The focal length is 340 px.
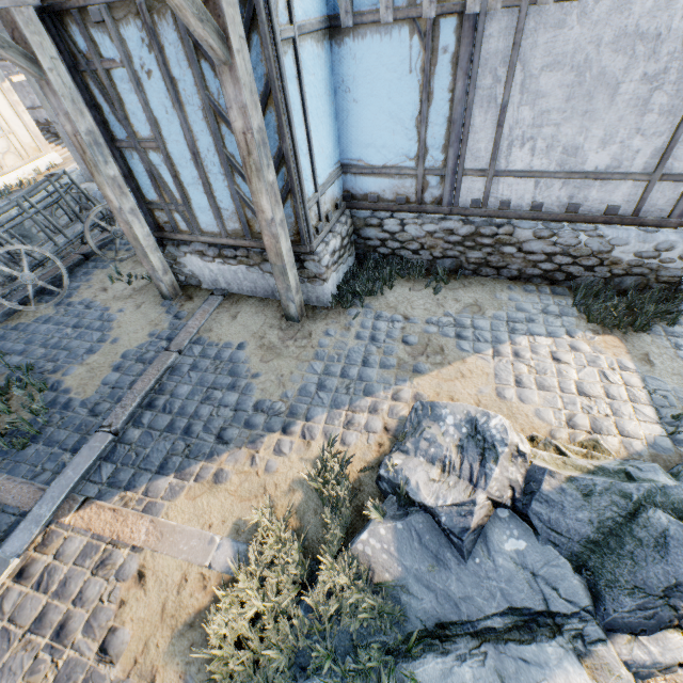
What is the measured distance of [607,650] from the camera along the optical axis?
2451mm

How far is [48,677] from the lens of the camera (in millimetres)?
2779

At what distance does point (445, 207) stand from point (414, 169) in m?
0.78

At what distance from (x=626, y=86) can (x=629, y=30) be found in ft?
1.75

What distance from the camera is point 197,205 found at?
17.3ft

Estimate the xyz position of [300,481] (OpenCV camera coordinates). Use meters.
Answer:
(-0.45, 1.53, 3.72)

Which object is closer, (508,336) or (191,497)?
(191,497)

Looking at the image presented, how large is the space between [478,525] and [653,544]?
1283 mm

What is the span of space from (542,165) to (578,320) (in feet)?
7.41

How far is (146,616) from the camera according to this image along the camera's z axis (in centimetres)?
300

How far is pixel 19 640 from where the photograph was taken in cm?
297

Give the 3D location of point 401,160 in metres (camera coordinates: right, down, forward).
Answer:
(0.94, -2.81, 5.31)

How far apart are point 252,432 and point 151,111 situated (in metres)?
4.36

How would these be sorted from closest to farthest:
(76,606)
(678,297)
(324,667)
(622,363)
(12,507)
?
(324,667), (76,606), (12,507), (622,363), (678,297)

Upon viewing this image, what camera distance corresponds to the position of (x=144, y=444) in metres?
4.24

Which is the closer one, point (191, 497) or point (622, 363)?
point (191, 497)

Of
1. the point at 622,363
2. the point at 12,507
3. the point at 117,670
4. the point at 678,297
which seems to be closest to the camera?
the point at 117,670

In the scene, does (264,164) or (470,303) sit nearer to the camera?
(264,164)

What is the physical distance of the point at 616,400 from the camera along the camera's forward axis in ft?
13.3

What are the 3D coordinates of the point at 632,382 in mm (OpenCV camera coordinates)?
(3573, 505, 4195)

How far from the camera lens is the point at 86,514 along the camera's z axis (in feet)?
12.1

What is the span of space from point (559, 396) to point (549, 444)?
1.09 metres

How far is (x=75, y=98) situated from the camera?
4301 mm
